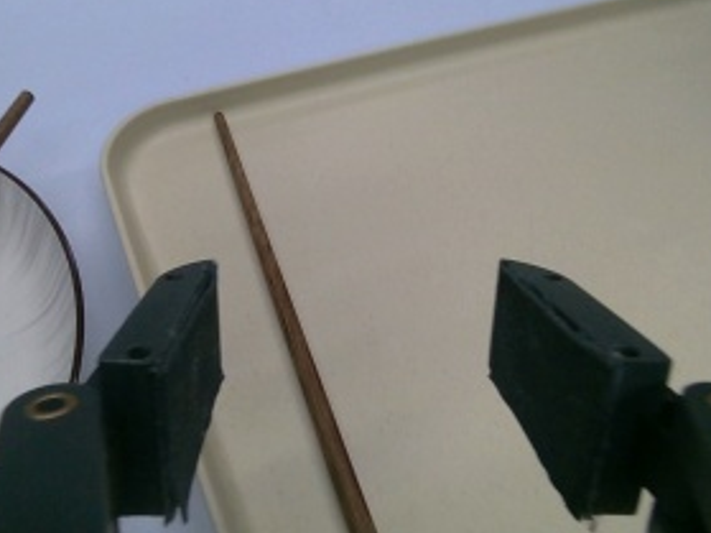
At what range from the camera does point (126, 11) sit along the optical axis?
28.1 cm

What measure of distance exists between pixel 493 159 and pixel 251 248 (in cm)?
11.1

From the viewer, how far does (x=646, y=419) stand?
0.243ft

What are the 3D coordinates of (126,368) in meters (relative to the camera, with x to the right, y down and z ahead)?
(-0.029, 0.013, 0.068)

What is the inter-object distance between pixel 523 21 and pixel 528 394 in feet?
0.809

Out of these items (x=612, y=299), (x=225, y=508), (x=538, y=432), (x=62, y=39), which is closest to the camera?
(x=538, y=432)

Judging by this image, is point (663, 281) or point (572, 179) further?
point (572, 179)

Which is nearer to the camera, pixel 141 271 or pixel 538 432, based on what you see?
pixel 538 432

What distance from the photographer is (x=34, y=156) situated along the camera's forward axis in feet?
0.702

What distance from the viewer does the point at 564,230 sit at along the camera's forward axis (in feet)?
0.722

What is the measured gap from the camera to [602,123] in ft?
0.858

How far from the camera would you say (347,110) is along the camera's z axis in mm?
248

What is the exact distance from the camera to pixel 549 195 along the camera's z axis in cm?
23.1

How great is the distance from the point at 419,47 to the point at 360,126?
5.5 centimetres

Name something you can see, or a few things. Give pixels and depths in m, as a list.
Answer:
- chopstick (291, 335): 0.177 m

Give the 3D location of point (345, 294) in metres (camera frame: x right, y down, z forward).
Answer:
(-0.004, 0.010, 0.191)

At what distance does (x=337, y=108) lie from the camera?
24.8 centimetres

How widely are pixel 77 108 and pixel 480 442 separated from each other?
0.694 ft
